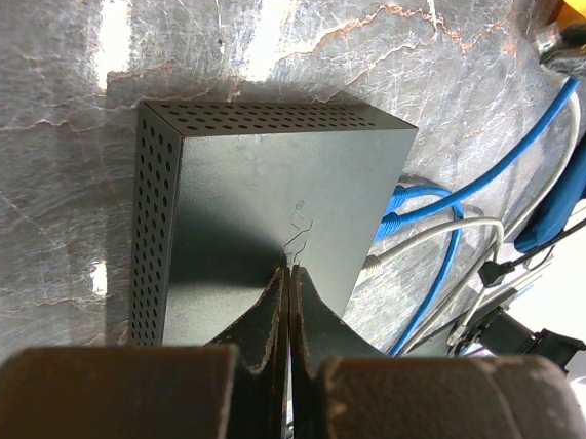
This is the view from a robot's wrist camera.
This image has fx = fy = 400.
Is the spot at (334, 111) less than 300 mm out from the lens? Yes
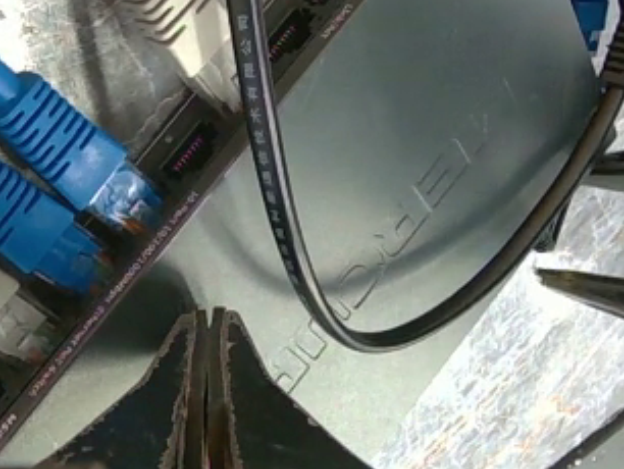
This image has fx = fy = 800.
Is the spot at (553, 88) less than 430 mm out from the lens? Yes
